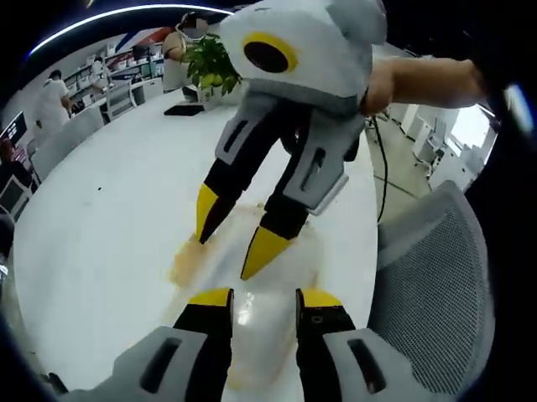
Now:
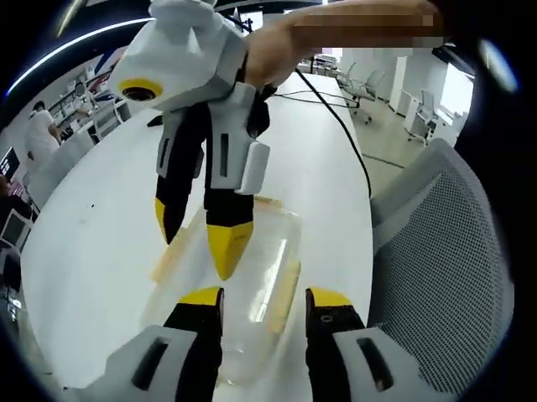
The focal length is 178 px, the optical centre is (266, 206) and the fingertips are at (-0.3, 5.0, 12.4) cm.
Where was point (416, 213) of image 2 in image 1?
[419, 244]
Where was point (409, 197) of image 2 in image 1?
[414, 227]
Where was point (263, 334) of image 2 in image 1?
[276, 339]
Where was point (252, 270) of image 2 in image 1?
[272, 278]
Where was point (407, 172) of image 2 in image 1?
[417, 205]
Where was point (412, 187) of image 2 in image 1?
[419, 219]
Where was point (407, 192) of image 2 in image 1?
[414, 223]
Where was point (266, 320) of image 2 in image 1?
[280, 325]
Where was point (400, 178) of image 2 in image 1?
[410, 210]
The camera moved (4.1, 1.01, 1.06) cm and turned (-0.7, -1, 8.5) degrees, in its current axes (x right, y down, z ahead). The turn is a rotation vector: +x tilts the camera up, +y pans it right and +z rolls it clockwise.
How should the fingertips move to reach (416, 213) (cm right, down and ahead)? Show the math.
Match in image 1: (419, 244)
Lens distortion: too large to triangulate
Depth ≈ 18.8 cm
Right of the camera ≈ 21.8 cm
Down from the camera ≈ 0.9 cm
From the fingertips = (right, down, depth) - fingertips = (21.8, 0.9, 18.8) - (-0.3, 5.0, 12.4) = (22.1, -4.1, 6.4) cm
Would closing now pinch that exact spot? no
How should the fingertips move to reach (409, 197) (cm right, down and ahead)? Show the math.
Match in image 1: (414, 227)
Lens distortion: too large to triangulate
Depth ≈ 20.6 cm
Right of the camera ≈ 21.8 cm
Down from the camera ≈ -1.5 cm
From the fingertips = (right, down, depth) - fingertips = (21.8, -1.5, 20.6) - (-0.3, 5.0, 12.4) = (22.1, -6.5, 8.2) cm
Would closing now pinch that exact spot? no
